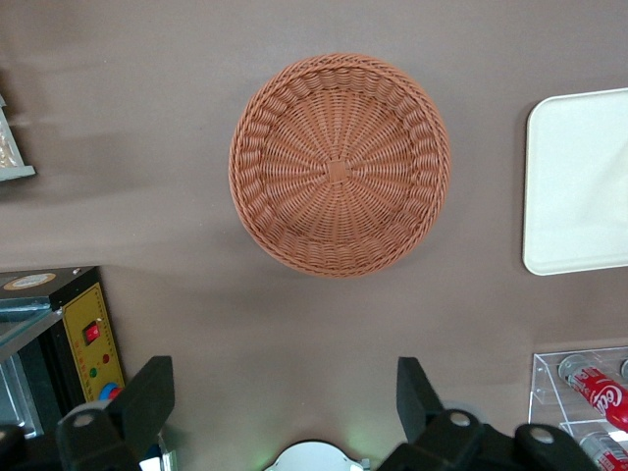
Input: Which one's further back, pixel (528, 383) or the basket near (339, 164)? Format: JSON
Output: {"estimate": "pixel (528, 383)"}
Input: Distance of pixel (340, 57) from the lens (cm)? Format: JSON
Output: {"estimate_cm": 46}
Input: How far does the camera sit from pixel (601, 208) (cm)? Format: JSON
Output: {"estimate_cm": 57}
